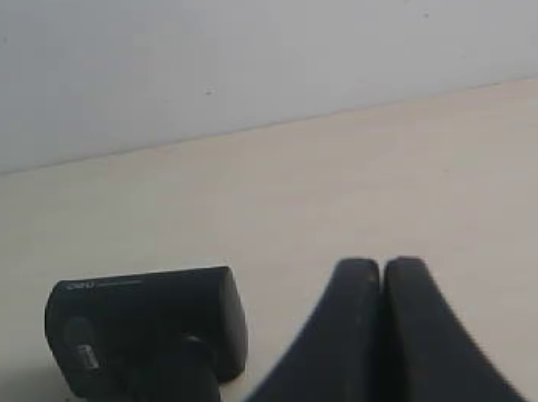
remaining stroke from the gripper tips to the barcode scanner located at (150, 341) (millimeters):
225
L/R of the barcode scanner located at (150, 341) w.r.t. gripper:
left
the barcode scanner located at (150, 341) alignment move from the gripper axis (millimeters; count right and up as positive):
-115, -178
